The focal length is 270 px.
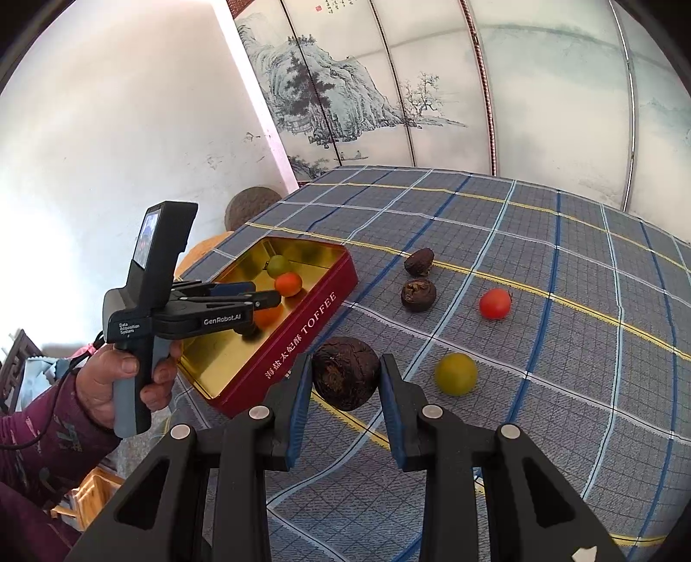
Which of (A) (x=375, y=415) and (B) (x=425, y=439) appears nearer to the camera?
(B) (x=425, y=439)

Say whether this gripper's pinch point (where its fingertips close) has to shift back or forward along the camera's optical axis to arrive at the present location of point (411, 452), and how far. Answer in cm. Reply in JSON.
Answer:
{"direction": "back", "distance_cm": 6.5}

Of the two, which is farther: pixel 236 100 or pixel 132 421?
pixel 236 100

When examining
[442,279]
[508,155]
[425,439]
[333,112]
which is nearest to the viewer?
[425,439]

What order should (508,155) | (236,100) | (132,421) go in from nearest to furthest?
(132,421), (508,155), (236,100)

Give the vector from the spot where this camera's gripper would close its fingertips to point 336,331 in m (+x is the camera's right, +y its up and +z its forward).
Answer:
(-0.009, -0.002, 0.164)

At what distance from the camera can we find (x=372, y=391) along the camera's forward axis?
11.2 cm

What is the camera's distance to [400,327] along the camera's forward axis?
0.274m

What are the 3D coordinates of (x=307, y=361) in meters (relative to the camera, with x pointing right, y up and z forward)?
(-0.016, -0.028, 0.113)

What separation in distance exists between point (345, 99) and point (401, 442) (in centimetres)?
145.5

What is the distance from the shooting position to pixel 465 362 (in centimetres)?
19.2

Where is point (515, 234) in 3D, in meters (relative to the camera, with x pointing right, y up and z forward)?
(0.254, 0.091, 0.327)

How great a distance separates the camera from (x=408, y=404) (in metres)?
0.083

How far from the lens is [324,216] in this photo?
20.28 inches

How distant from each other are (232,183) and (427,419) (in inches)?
74.03

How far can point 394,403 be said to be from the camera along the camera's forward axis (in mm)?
85

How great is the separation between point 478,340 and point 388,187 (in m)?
0.427

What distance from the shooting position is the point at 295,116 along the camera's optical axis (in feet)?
4.453

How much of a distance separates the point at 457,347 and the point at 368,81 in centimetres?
126.1

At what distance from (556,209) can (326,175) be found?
61.7 centimetres

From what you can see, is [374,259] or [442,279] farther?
[374,259]

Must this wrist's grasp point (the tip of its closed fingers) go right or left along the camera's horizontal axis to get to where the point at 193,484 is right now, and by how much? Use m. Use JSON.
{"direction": "left", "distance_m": 0.043}

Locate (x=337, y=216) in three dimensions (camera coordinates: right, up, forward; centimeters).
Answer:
(-1.2, 15.4, 49.9)

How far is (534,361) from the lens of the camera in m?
0.197

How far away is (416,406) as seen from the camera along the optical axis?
0.082 metres

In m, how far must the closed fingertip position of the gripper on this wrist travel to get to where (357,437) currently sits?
0.109

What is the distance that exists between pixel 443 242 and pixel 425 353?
0.185 m
